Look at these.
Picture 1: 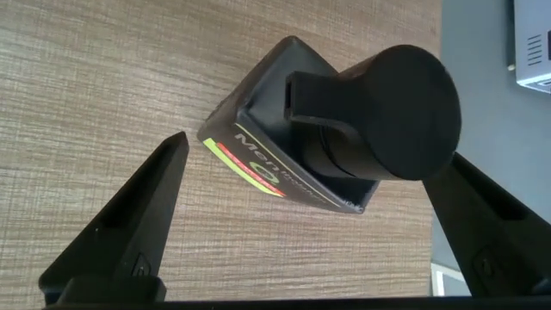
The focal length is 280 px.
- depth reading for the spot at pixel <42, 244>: 5 inches
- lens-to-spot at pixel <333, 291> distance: 8 inches
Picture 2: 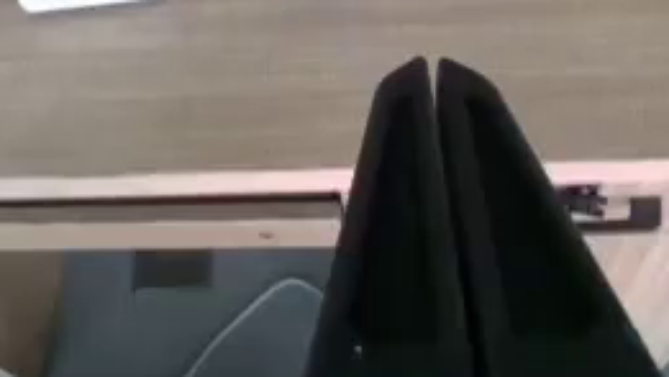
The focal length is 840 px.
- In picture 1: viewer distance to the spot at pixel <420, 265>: 9 inches
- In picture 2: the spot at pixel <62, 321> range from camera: 50 inches
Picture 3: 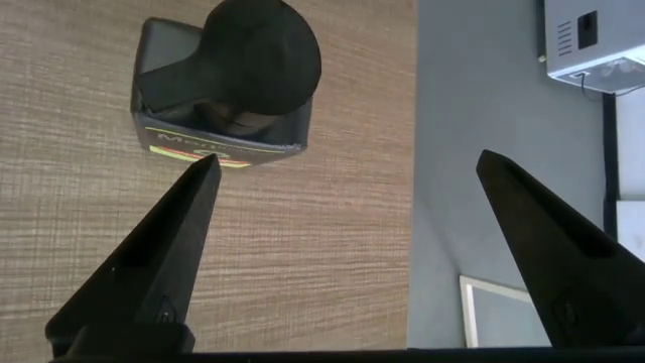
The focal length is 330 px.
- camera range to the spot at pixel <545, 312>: 3 inches
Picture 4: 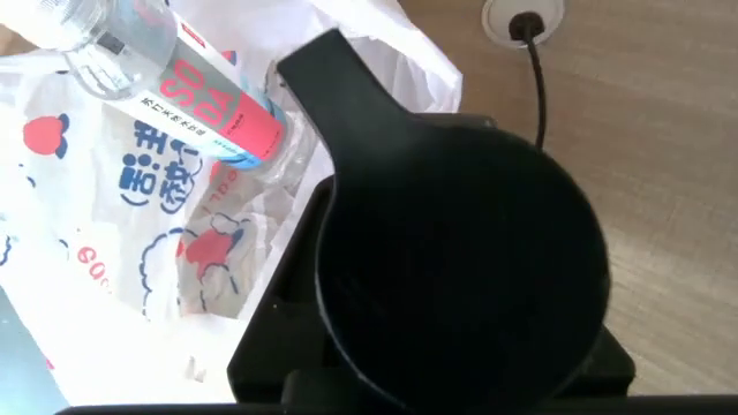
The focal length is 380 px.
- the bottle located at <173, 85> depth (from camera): 7 inches
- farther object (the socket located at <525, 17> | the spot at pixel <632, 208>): the socket located at <525, 17>
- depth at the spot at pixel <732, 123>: 9 inches
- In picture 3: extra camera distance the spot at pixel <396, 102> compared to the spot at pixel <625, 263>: 8 inches
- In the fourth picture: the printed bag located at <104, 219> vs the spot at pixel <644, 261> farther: the printed bag located at <104, 219>
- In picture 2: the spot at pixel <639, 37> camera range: 20 inches
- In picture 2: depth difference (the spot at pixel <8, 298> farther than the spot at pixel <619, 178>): 26 inches
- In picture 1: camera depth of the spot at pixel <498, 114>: 67 inches
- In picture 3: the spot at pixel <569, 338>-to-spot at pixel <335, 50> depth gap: 7 inches
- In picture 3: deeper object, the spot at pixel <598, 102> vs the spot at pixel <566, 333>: the spot at pixel <598, 102>
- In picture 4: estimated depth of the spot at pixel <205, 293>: 12 inches
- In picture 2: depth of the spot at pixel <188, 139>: 20 inches
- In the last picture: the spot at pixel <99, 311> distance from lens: 10 inches
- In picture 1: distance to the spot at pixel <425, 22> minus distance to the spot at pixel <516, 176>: -59 inches
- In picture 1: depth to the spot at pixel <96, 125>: 6 inches
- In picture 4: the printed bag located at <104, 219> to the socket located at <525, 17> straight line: 14 inches
